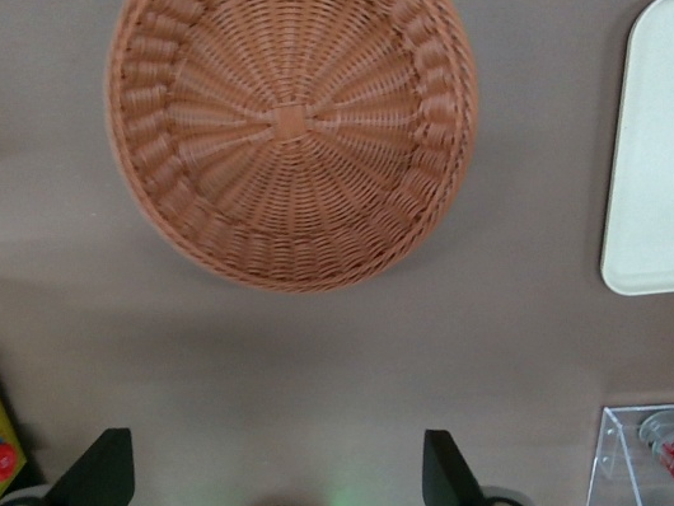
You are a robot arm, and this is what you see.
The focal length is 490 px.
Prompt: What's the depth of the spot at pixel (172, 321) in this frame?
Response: roughly 52.7 centimetres

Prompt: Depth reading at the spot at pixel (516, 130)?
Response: roughly 44.7 centimetres

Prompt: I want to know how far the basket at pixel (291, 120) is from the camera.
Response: roughly 44.1 centimetres

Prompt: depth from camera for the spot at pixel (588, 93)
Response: roughly 43.6 centimetres

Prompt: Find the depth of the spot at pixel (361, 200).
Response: roughly 46.0 centimetres

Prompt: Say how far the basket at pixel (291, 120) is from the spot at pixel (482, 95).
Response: roughly 16.7 centimetres

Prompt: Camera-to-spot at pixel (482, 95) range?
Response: roughly 43.7 centimetres

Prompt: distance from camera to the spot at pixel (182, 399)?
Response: roughly 56.7 centimetres

